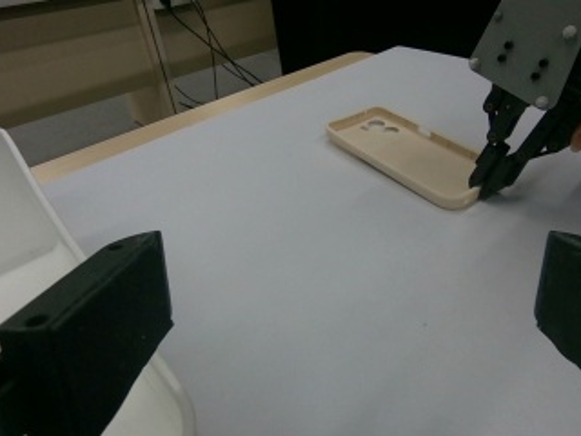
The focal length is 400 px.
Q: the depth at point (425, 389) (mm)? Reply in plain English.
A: From where the picture was taken, point (425, 389) is about 191 mm away.
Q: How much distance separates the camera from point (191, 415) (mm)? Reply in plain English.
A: From the viewpoint of this photo, point (191, 415) is 101 mm away.
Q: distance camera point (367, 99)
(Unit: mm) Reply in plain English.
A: The distance between the lens and point (367, 99) is 489 mm.
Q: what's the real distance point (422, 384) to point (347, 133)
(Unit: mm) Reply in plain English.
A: Going straight from point (422, 384) to point (347, 133) covers 284 mm.
